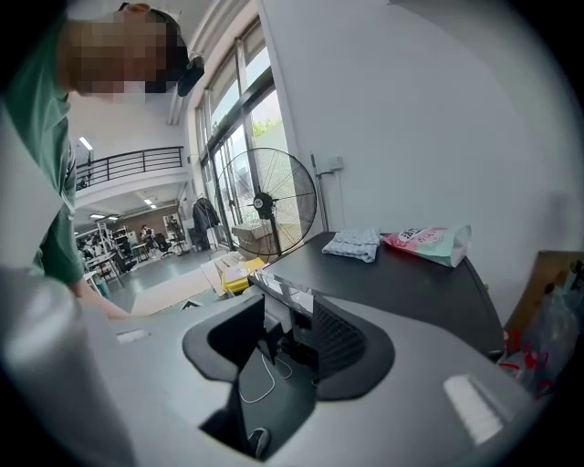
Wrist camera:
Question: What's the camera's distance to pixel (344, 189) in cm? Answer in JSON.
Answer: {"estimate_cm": 82.8}

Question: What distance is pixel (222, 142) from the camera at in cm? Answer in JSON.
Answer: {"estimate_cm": 226.7}

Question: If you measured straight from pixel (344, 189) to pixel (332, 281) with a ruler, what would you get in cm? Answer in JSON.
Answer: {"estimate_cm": 69.1}

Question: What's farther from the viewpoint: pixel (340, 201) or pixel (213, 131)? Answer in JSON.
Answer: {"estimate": "pixel (213, 131)"}

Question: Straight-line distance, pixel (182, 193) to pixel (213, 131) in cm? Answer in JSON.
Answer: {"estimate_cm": 338.7}

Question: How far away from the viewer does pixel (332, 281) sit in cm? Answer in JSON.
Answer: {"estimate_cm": 29.9}

